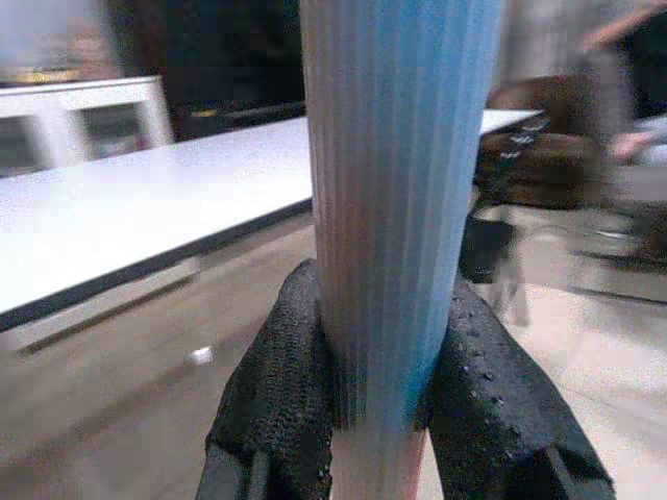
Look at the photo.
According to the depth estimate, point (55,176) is 89.2cm from the camera.
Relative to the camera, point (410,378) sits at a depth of 6.8cm.
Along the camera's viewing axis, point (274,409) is 5.9cm out.
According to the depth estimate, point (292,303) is 8.2cm from the camera.
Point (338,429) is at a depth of 8.0cm.
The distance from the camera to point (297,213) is 65.9cm.
